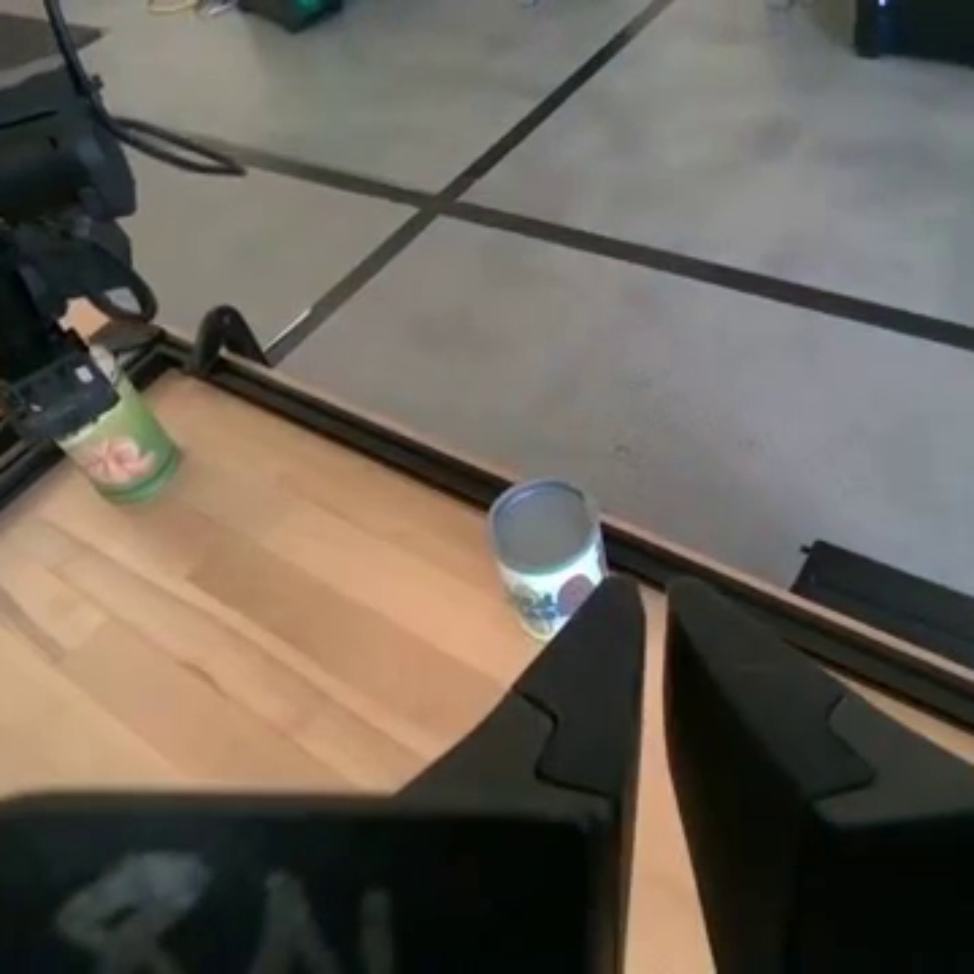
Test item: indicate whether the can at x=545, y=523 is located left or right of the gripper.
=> left
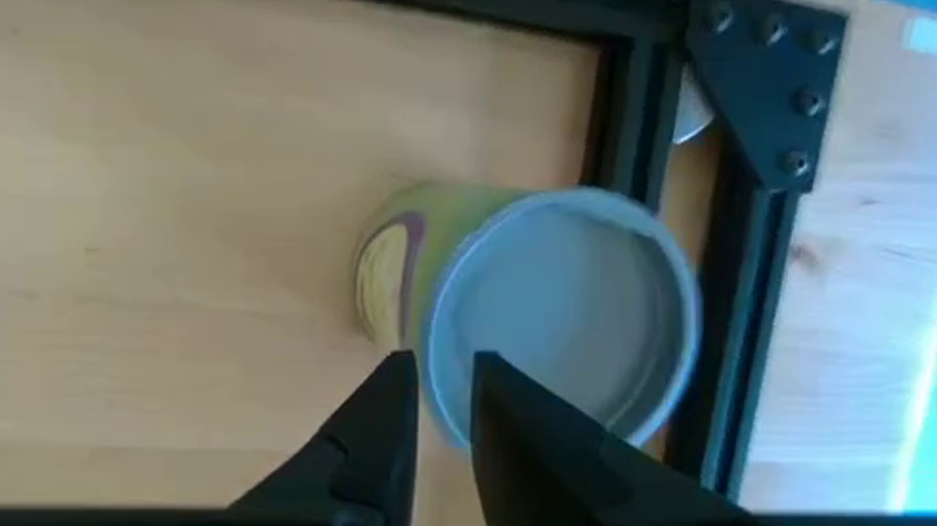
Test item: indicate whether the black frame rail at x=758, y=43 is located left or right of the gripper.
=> right
